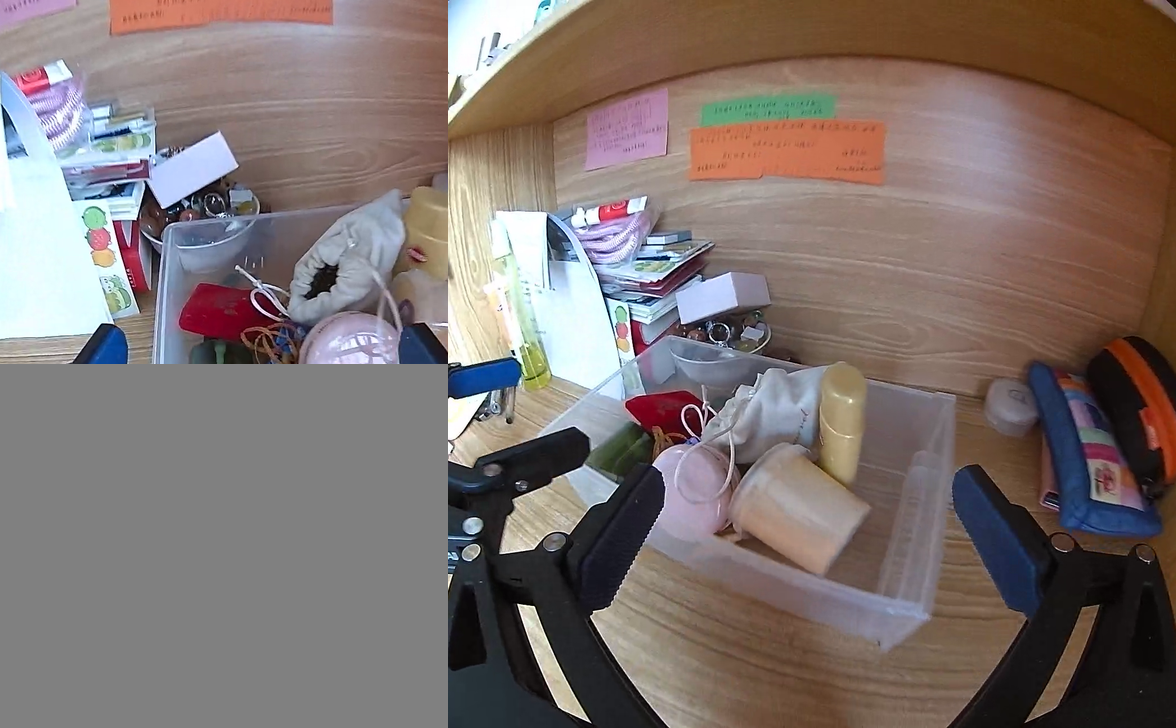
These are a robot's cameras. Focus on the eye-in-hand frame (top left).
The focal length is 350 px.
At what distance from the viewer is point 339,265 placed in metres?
0.208

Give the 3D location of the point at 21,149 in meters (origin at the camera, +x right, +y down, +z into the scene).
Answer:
(-0.123, -0.023, 0.187)

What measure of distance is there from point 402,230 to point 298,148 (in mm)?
170

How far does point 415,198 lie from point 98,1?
11.92 inches

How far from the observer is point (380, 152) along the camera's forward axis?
1.238 ft

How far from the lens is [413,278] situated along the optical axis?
18.8 centimetres

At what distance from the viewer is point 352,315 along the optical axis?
0.173 meters

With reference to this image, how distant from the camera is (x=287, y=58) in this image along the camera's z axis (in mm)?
322

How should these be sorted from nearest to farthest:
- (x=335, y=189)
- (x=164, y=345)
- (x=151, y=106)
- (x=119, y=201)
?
(x=164, y=345), (x=119, y=201), (x=151, y=106), (x=335, y=189)

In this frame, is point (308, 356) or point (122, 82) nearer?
point (308, 356)

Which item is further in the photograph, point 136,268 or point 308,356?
point 136,268

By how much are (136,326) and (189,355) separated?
3.31 inches

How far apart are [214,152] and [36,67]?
0.626ft

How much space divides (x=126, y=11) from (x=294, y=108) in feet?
0.616

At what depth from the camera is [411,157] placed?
1.267 ft

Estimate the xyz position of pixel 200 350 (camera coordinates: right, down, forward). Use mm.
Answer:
(-16, 102, 198)

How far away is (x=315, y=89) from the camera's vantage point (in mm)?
338

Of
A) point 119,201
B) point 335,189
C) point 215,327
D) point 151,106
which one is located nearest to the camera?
point 215,327

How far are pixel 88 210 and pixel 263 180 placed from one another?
19.5cm

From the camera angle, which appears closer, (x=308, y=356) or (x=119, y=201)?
(x=308, y=356)

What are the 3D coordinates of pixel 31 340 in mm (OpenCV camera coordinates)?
(-171, 128, 248)

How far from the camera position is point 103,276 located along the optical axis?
24.8 cm

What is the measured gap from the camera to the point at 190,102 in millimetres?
328
